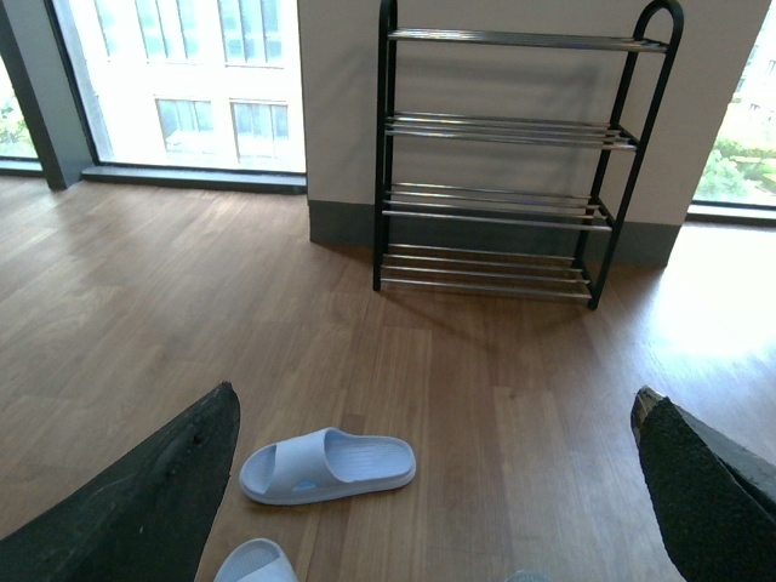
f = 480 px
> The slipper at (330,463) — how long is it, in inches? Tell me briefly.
Roughly 9.3 inches at its longest.
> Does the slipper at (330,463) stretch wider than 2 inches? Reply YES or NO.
YES
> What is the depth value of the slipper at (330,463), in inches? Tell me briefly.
26.0 inches, roughly.
